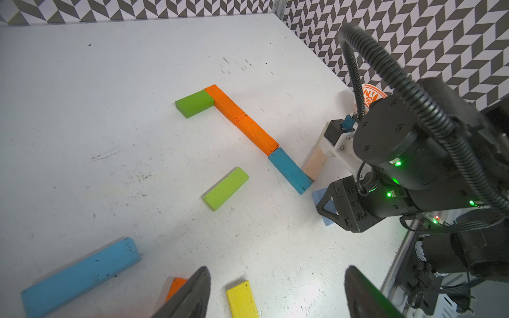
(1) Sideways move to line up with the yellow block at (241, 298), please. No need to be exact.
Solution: Around 4 centimeters to the left.
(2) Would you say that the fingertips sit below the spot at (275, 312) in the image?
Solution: No.
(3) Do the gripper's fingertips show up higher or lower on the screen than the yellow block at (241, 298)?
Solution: In the frame, the gripper's fingertips appear higher than the yellow block at (241, 298).
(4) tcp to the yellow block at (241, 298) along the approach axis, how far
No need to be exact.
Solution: About 6 centimeters along the axis.
